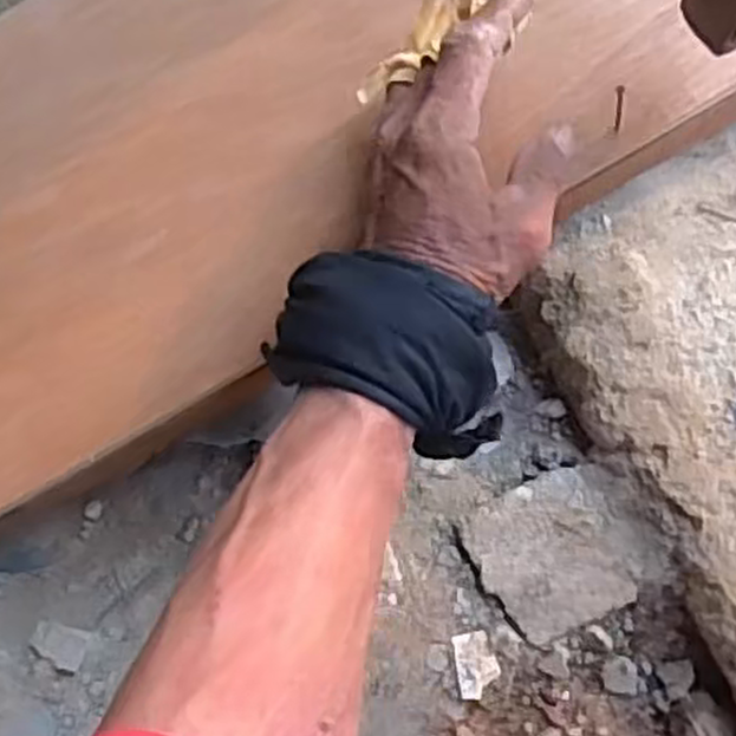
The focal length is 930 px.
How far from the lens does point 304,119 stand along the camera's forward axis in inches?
18.12

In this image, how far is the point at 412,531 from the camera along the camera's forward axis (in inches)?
20.64

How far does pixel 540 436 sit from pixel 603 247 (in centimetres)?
11.0

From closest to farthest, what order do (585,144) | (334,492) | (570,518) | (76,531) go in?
(334,492) → (585,144) → (570,518) → (76,531)

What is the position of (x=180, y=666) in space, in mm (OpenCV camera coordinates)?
(-57, 91, 287)

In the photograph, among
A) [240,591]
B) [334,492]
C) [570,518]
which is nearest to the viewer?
[240,591]

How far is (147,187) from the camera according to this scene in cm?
47.0

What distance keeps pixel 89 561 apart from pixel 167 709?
0.949ft

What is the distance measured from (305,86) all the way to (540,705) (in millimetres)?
345

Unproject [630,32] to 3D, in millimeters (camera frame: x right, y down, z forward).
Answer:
(128, -164, 448)

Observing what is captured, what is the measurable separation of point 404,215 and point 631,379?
17.4 cm

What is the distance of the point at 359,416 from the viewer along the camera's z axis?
13.84 inches

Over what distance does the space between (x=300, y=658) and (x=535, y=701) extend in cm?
24.9

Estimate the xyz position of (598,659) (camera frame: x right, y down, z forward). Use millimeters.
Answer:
(122, 154, 501)

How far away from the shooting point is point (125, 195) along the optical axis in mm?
473

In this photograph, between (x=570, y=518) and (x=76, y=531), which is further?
(x=76, y=531)

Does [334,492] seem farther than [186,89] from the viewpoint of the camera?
No

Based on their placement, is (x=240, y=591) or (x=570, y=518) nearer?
(x=240, y=591)

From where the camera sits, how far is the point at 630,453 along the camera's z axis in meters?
0.48

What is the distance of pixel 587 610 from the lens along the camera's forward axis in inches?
19.50

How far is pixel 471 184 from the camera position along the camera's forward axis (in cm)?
37.3

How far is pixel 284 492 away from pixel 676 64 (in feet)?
0.93

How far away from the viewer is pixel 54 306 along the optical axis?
18.41 inches
